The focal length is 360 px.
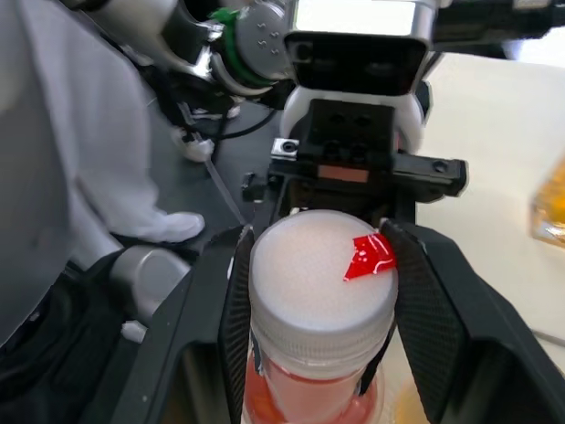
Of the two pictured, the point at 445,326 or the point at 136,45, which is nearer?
the point at 445,326

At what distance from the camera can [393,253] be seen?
0.090 meters

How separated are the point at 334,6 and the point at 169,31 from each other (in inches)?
8.94

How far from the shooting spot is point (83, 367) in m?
0.323

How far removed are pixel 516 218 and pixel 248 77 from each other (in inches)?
11.40

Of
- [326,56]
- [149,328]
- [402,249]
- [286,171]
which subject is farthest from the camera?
[286,171]

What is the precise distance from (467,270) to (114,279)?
419mm

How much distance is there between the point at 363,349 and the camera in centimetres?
8.2

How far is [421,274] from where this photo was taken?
0.243 feet

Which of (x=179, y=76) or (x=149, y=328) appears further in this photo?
(x=179, y=76)

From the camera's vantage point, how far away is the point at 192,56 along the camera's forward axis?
0.969 feet

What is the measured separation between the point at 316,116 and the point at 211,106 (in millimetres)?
210

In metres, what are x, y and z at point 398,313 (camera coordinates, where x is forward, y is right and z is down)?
(0.087, 0.028, 0.025)

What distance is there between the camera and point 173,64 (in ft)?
0.972

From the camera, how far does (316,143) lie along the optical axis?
5.34 inches

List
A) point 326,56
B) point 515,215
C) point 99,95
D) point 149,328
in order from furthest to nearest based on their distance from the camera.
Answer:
point 99,95, point 515,215, point 326,56, point 149,328

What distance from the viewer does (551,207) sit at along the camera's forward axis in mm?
318

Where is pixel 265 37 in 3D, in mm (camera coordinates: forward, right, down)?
(233, -11, -114)

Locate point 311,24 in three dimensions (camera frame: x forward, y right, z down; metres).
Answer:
(0.096, 0.008, -0.051)

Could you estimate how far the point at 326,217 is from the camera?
0.332 feet

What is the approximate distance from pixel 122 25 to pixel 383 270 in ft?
0.896

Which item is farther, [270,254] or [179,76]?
[179,76]

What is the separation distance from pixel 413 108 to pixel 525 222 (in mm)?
278
